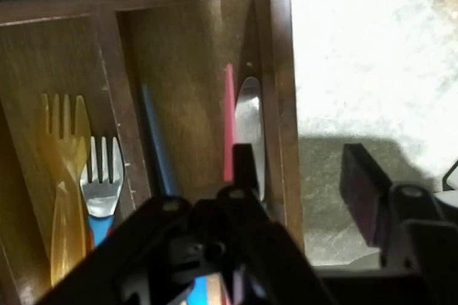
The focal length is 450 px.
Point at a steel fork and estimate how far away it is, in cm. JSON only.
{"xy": [102, 195], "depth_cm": 24.5}
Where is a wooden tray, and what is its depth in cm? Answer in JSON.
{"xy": [280, 30], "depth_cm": 18.0}
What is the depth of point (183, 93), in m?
0.228
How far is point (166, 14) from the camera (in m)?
0.210
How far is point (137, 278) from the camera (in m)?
0.095
